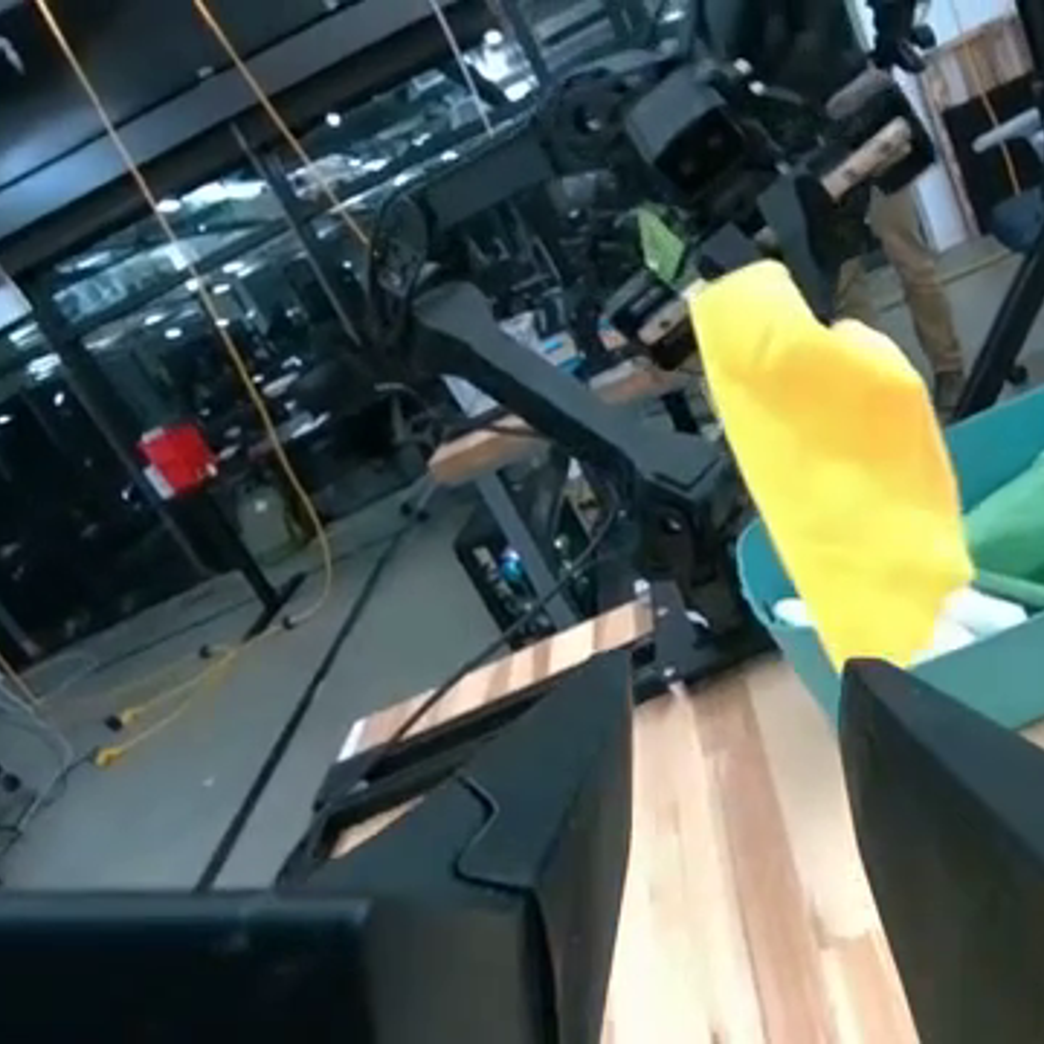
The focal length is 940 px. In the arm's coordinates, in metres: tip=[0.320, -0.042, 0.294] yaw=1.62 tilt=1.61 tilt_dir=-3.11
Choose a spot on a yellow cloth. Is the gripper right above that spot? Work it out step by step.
Yellow cloth: at (819, 392)
Where the gripper would land: below the image
Error right in the image ≈ 0.046 m
Error up in the image ≈ 0.322 m
Image right, in the arm's axes = (cos(yaw), sin(yaw)) = (cos(1.62), sin(1.62)) = (-0.049, 0.999)
Image up, in the arm's axes = (-sin(yaw), cos(yaw)) = (-0.999, -0.049)
Move = error right * image right + error up * image up = 0.046 * (-0.049, 0.999) + 0.322 * (-0.999, -0.049) = (-0.324, 0.030) m
Target = tip + move = (0.320, -0.042) + (-0.324, 0.030) = (-0.004, -0.012) m
Distance to move = sqrt((-0.324)^2 + 0.030^2) = 0.325 m
Lined up (within 0.02 m)? 0.325 >= 0.02, so no
